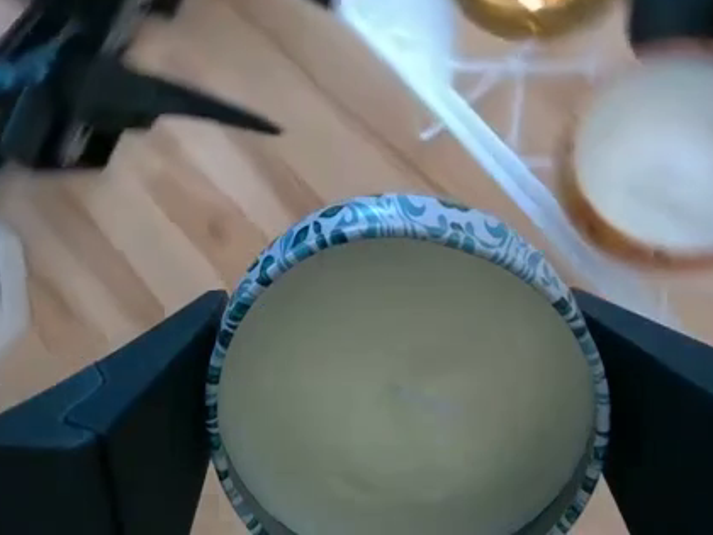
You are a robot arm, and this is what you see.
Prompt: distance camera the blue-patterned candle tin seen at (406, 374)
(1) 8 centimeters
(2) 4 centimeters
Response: 1

